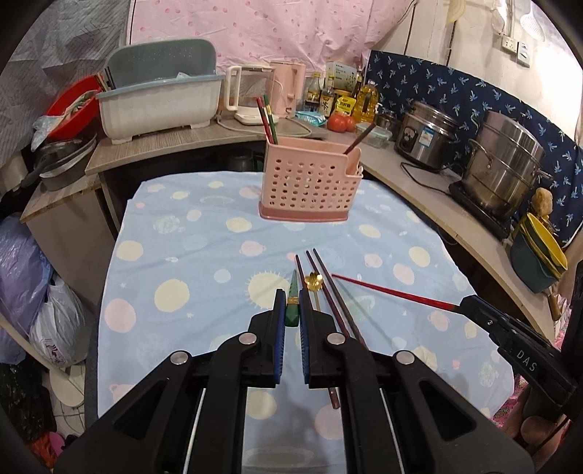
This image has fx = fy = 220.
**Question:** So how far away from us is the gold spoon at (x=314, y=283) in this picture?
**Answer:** Around 0.315m

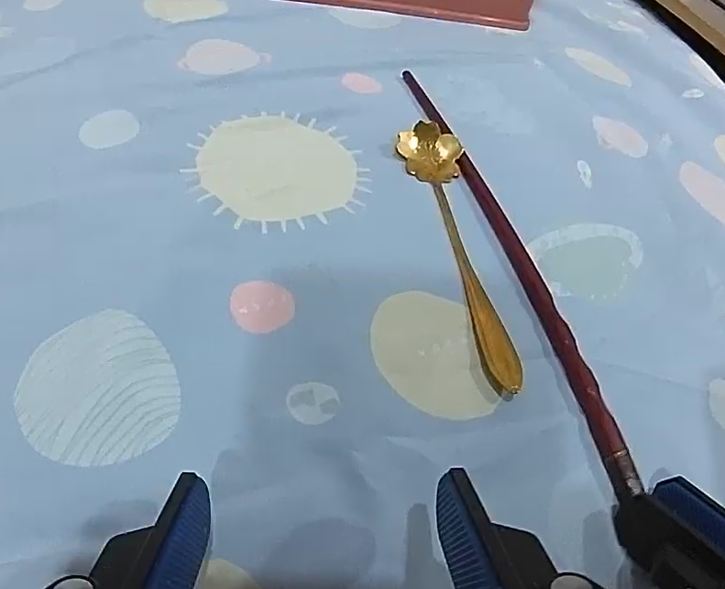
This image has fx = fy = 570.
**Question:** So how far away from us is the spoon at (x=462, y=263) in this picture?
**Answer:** Around 0.196m

